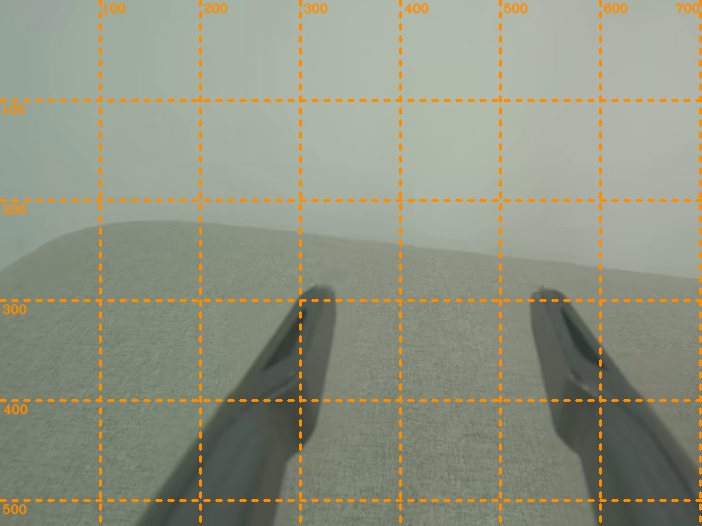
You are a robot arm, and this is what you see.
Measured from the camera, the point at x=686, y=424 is 25.7 centimetres away.
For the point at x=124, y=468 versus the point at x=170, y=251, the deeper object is the point at x=170, y=251.
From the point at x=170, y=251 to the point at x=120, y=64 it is 30.0 centimetres.
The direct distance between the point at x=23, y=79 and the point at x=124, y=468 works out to 57.5 centimetres.
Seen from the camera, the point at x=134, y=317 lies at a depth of 34.7 centimetres.
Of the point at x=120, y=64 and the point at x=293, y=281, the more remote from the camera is the point at x=120, y=64.
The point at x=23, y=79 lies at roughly 63.0 centimetres from the camera.
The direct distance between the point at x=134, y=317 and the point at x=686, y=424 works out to 35.7 centimetres.
